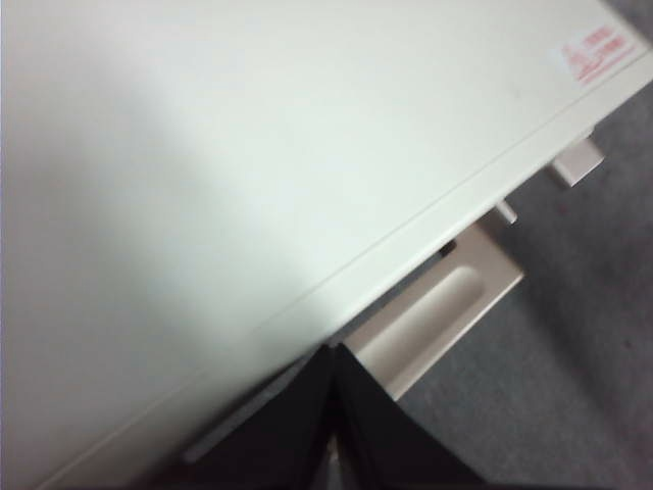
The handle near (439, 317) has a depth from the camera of 150 millimetres.
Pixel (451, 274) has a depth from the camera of 159 millimetres.
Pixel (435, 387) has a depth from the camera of 351 millimetres.
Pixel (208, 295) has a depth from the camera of 117 millimetres.
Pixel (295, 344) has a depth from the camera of 120 millimetres.
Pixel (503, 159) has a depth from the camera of 168 millimetres.
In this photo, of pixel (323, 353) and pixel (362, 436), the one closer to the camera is pixel (362, 436).
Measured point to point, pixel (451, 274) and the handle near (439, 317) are 17 millimetres apart.
